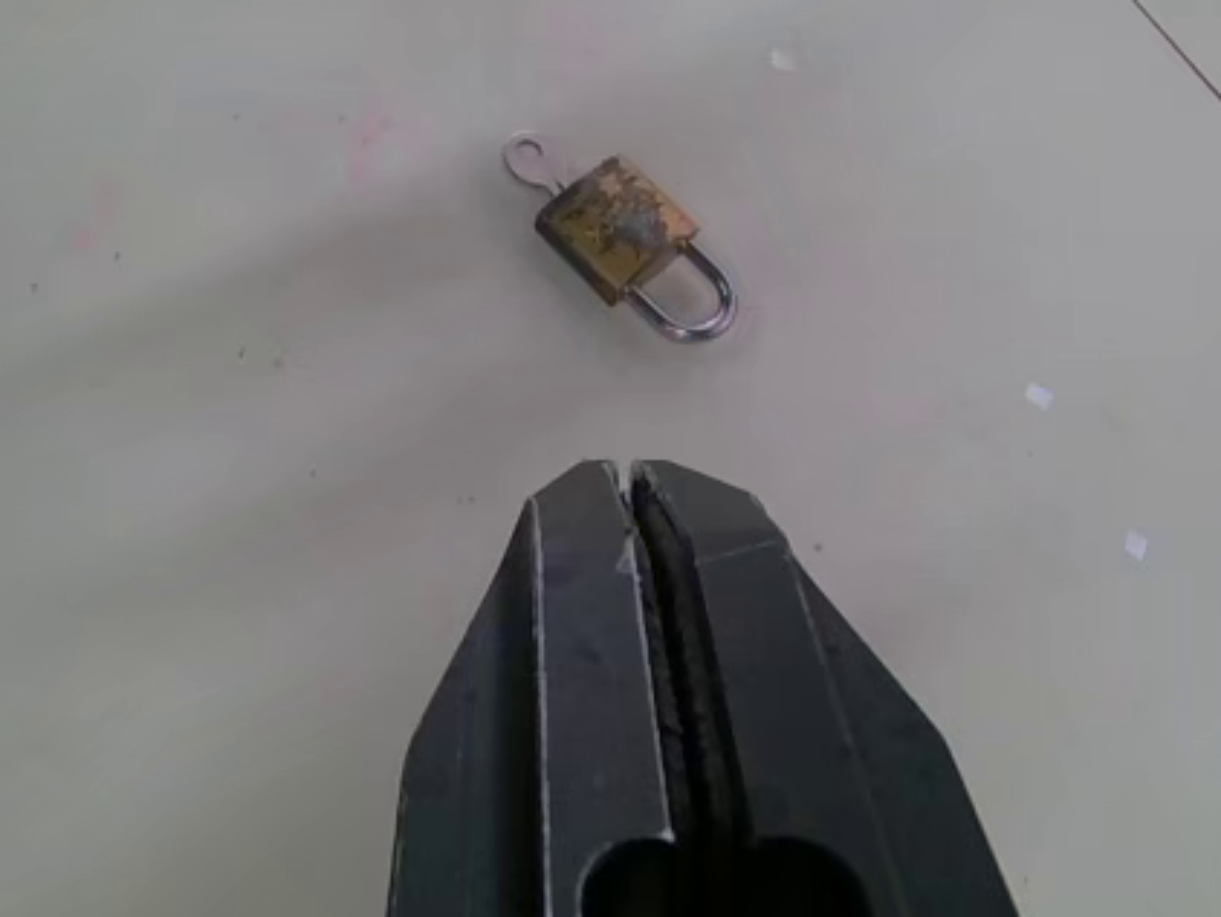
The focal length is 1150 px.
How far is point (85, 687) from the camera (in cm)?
16.1
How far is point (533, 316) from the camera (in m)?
0.198
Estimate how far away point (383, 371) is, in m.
0.191
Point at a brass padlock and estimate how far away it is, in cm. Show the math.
Position in the image: (614, 224)
Edge pixels: (521, 133), (719, 332)
Apparent size = √((719 − 521)² + (332 − 133)²) = 281 px
Real size ≈ 5.3 cm
Distance from the camera = focal length × real size / apparent size = 1150 × 5.3 / 281 = 21.7 cm
